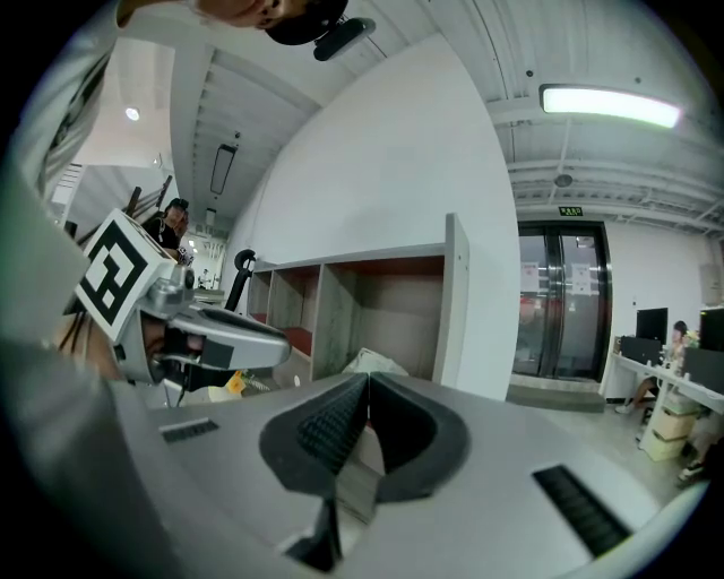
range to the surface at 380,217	426 millimetres.
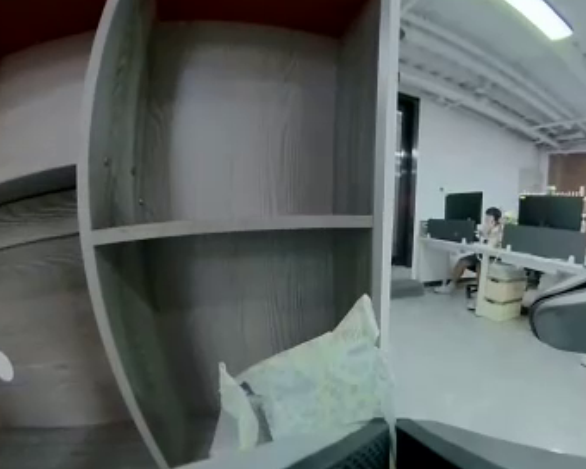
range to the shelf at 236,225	229 millimetres.
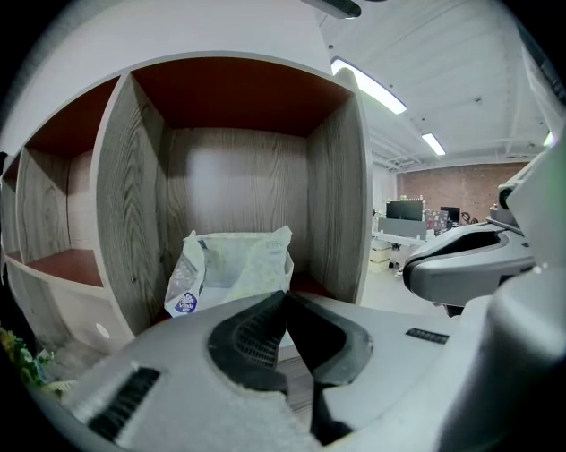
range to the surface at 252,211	214 millimetres.
